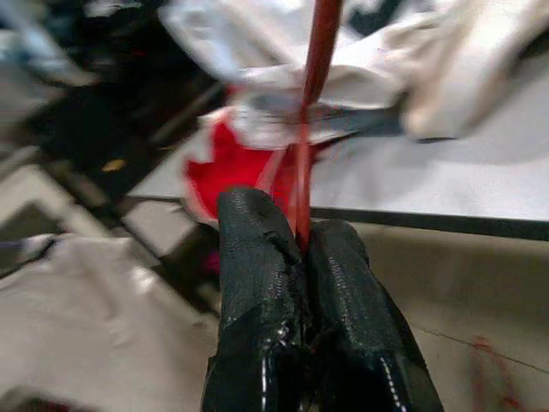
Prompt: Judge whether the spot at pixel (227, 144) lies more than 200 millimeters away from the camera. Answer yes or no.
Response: Yes.

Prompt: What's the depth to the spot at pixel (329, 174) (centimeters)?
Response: Approximately 33.3 centimeters.

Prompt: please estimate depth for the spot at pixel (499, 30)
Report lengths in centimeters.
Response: Depth: 22.3 centimeters.

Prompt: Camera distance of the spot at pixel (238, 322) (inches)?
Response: I'd say 2.2 inches.

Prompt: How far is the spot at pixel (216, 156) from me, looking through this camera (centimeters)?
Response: Maybe 48.9 centimeters.

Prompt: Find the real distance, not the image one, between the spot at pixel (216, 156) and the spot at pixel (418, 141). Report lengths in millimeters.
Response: Close to 282 millimeters.

